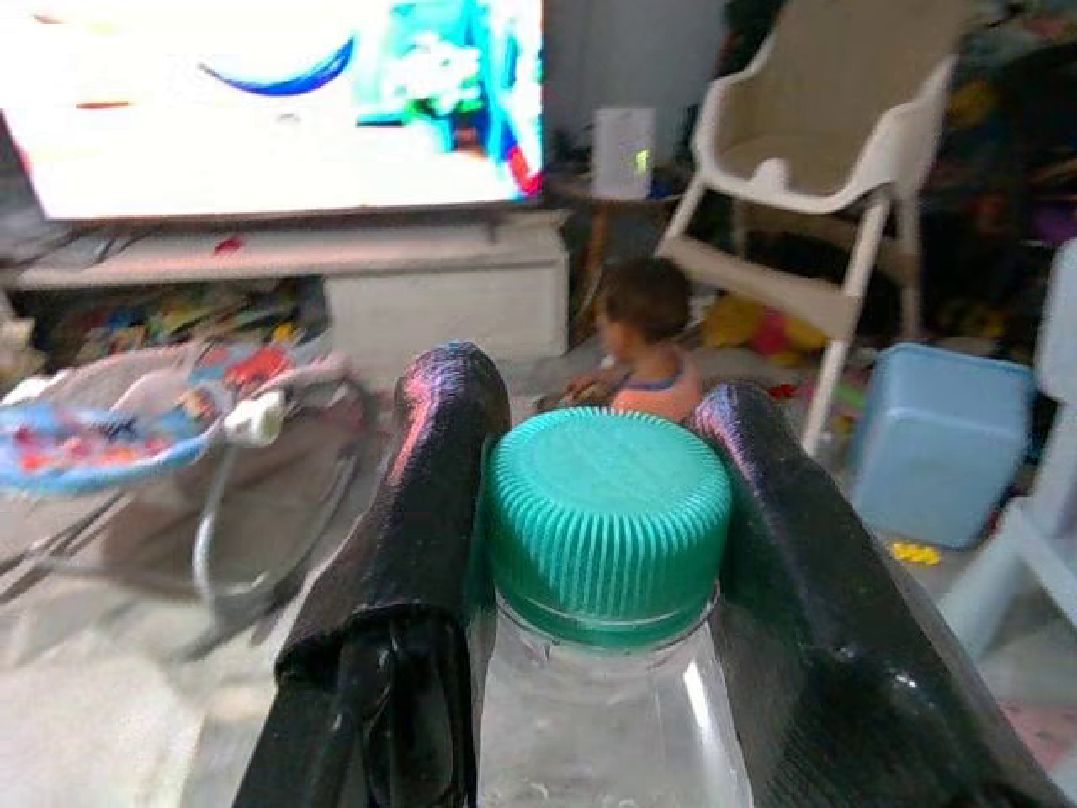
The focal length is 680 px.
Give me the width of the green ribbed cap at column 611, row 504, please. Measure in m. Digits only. 0.026
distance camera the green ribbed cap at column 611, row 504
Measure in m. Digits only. 0.071
